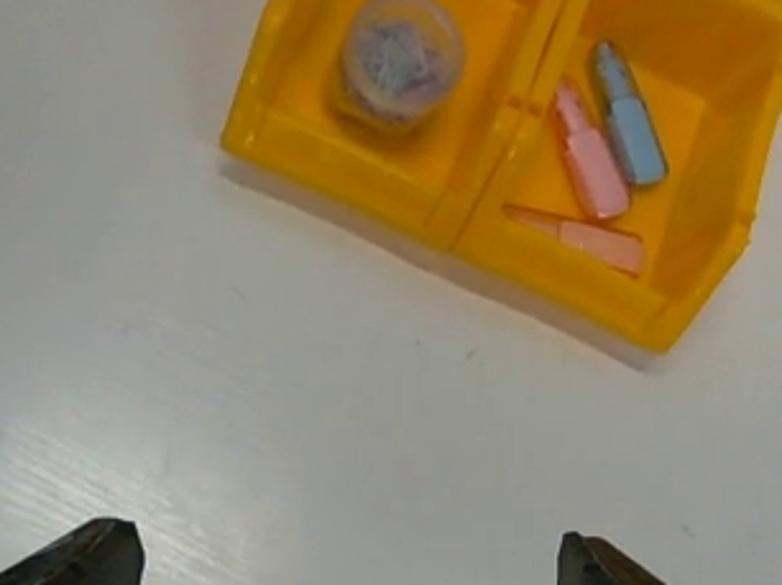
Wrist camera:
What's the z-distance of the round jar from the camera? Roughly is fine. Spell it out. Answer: forty-seven centimetres
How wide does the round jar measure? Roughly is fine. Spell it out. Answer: six centimetres
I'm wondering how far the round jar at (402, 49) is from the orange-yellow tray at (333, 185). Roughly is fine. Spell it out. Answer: seven centimetres
